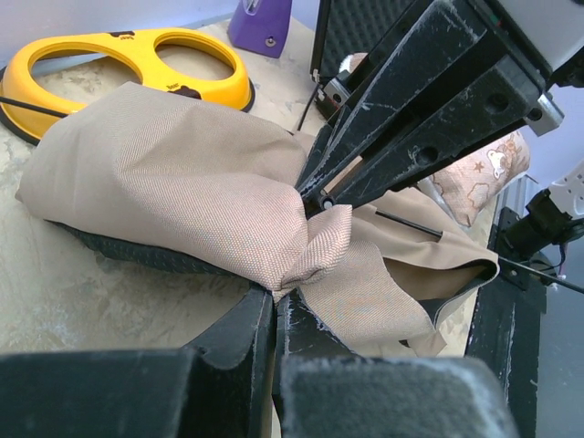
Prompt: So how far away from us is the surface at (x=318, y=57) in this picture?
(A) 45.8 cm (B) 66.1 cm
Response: B

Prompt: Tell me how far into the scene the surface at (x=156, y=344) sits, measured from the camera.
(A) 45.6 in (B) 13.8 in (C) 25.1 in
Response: B

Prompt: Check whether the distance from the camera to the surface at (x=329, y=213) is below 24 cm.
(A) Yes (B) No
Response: A

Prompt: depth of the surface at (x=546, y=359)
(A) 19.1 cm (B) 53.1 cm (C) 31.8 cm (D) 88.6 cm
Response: B

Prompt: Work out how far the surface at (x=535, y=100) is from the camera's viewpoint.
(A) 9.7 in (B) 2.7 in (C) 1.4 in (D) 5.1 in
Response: D

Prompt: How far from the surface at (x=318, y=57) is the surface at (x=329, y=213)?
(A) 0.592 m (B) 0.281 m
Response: A

